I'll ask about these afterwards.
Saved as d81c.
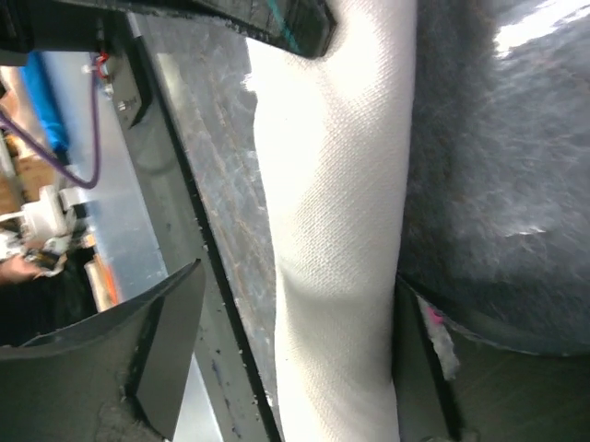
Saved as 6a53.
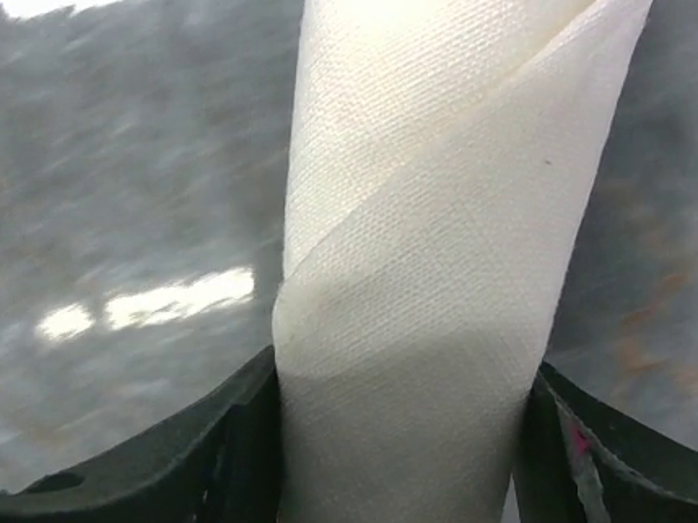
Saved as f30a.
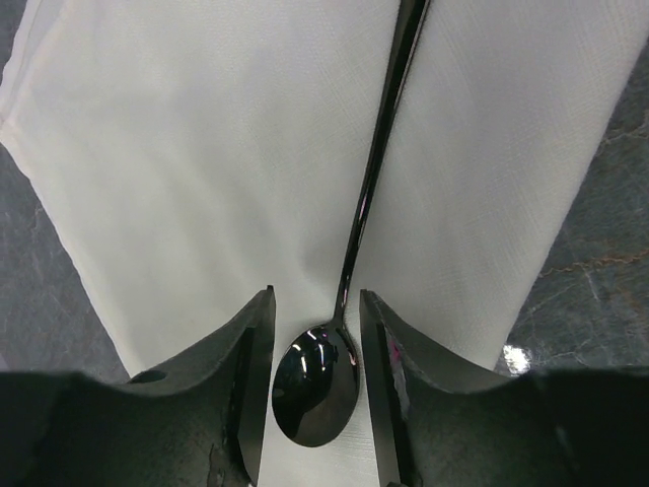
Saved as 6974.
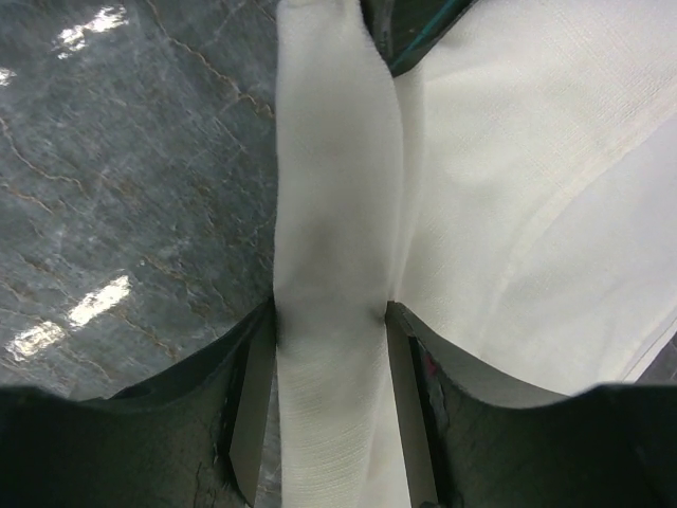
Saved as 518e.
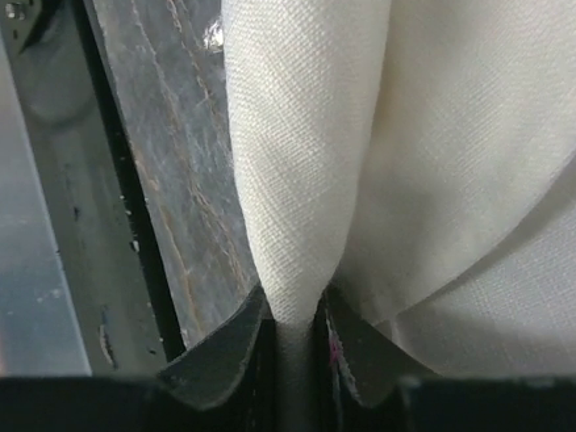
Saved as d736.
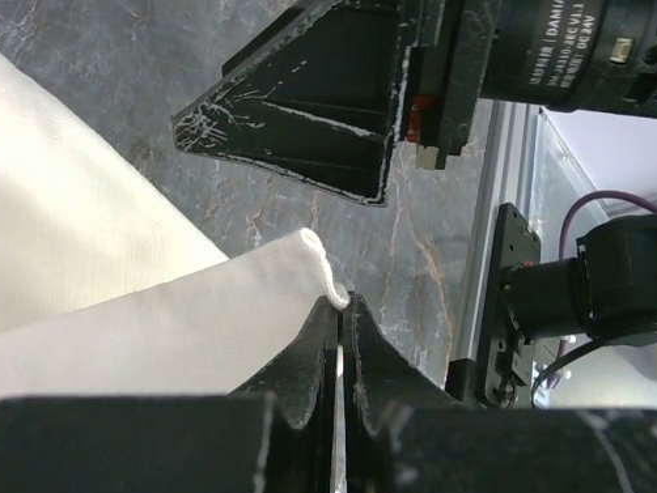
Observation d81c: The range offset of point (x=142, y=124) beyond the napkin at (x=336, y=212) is 22.6 centimetres.
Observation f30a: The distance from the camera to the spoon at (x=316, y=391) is 16.7 centimetres.
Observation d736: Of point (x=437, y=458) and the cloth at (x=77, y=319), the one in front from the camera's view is point (x=437, y=458).
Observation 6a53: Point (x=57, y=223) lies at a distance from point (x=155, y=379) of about 4.2 centimetres.
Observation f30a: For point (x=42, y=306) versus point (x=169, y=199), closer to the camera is point (x=169, y=199).
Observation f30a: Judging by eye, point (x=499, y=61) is 11.1 centimetres from the camera.
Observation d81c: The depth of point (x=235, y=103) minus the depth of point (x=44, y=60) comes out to -46.8 centimetres.
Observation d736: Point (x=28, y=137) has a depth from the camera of 19.2 centimetres.
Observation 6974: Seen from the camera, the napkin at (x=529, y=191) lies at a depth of 17.0 centimetres.
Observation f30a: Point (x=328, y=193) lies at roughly 15.2 centimetres from the camera.
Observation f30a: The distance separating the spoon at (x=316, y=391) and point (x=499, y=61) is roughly 13.7 centimetres.
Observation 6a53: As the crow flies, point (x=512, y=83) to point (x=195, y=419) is 7.3 centimetres.
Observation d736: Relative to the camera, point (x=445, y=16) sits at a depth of 14.2 centimetres.
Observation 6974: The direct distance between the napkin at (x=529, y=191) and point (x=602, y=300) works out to 8.6 centimetres.
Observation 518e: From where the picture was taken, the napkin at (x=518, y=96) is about 9.7 centimetres away.
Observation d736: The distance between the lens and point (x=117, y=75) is 24.1 centimetres.
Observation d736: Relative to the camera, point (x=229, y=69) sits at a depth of 18.3 centimetres.
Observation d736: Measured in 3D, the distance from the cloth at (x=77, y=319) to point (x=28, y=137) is 7.0 centimetres.
